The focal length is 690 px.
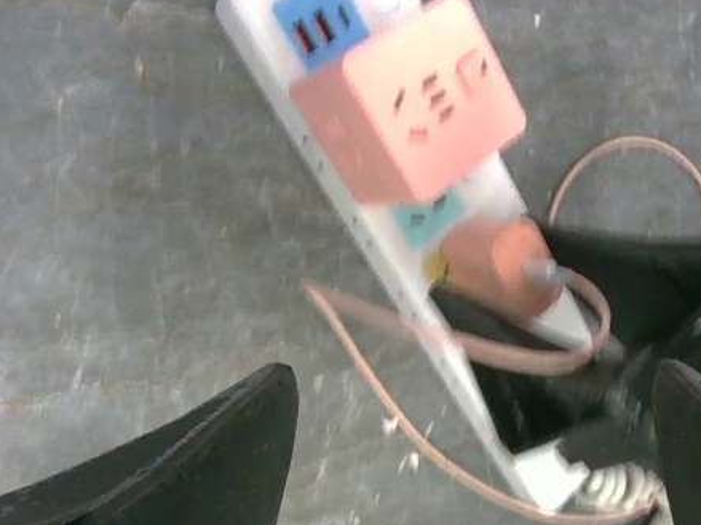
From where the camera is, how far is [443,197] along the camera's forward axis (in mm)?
323

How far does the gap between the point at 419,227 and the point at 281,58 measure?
92 millimetres

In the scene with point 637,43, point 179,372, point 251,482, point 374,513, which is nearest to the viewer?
point 251,482

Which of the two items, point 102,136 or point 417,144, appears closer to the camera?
point 417,144

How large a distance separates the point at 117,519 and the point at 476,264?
0.235 meters

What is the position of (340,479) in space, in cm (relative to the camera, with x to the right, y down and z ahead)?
(-0.4, 10.7, 34.2)

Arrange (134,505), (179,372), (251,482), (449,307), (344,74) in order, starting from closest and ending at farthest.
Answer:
(134,505) → (251,482) → (344,74) → (449,307) → (179,372)

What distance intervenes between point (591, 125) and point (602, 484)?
0.214 meters

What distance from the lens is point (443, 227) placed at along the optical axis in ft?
1.060

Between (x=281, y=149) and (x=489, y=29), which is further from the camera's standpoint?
(x=489, y=29)

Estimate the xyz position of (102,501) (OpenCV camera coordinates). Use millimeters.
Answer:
(-28, 27, 84)

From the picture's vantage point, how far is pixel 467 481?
370 millimetres

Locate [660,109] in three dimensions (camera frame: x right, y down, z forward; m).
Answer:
(0.196, -0.098, 0.416)

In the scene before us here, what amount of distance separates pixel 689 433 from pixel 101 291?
0.807 ft

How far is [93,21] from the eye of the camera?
0.296 meters

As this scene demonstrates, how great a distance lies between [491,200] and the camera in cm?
33.4

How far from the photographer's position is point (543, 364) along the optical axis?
241 mm

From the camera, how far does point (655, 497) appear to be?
1.355 ft

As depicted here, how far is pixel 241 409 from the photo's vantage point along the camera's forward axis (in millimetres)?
119

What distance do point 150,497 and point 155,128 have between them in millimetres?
240

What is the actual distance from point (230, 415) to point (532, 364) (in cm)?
15.9

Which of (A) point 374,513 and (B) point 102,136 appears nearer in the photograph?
(B) point 102,136

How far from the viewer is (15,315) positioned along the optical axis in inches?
11.40
